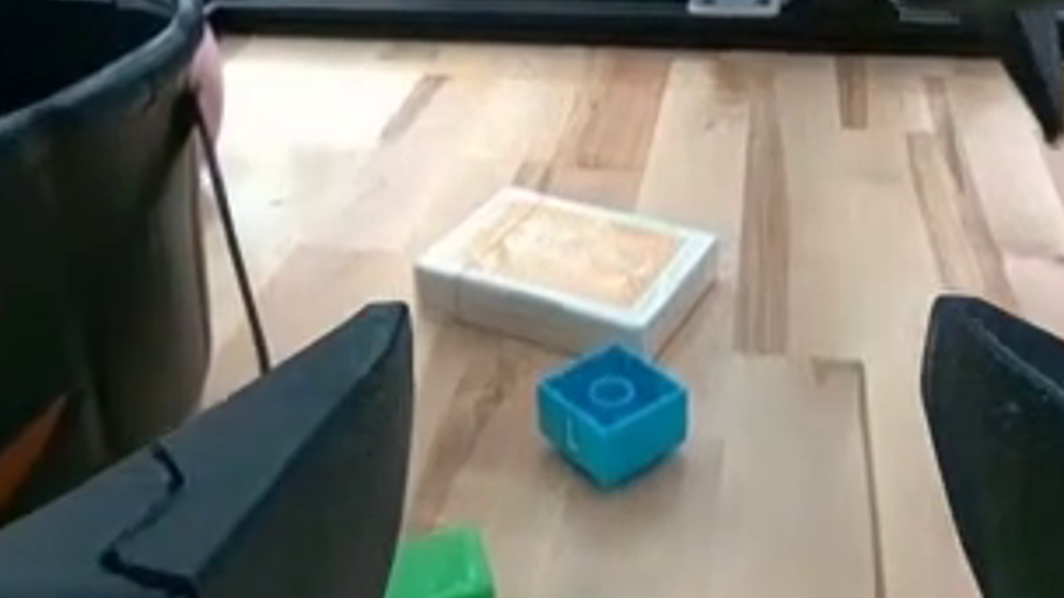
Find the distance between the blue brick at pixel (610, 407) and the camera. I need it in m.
0.330 m
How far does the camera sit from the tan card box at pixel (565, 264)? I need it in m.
0.405 m
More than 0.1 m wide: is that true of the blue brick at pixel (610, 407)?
no
